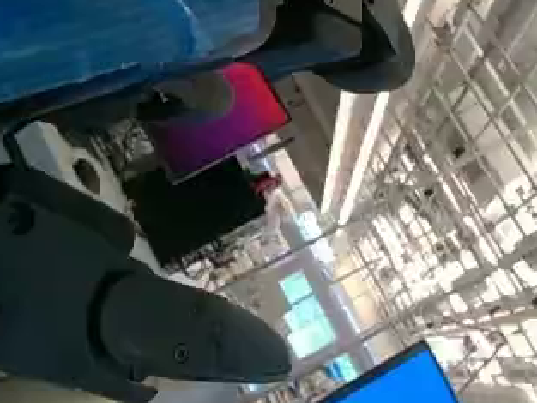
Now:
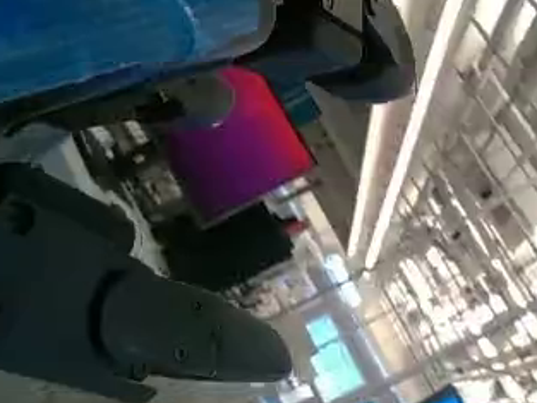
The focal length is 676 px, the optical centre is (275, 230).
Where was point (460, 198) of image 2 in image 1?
[432, 154]
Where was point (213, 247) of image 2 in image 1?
[185, 204]
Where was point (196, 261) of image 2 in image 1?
[166, 216]
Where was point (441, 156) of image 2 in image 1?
[414, 113]
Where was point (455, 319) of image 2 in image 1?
[426, 276]
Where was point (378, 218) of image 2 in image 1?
[351, 175]
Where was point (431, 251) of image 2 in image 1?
[403, 208]
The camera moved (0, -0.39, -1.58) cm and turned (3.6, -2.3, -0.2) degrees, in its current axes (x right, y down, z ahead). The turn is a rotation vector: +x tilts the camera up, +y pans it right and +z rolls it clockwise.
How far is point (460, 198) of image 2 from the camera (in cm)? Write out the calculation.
Match in image 1: (432, 154)
Lens distortion: small
Without the rotation = (432, 154) rotated by (-3.6, 2.3, 0.2) degrees = (460, 197)
Parallax in y = 197 - 198 = -1 px, too small to triangulate
Depth by eye ≈ 596.7 cm
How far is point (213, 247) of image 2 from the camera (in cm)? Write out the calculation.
Match in image 1: (185, 204)
Lens distortion: small
Without the rotation = (185, 204) rotated by (-3.6, 2.3, 0.2) degrees = (213, 246)
Parallax in y = 246 - 247 = -1 px, too small to triangulate
Depth by eye ≈ 185.1 cm
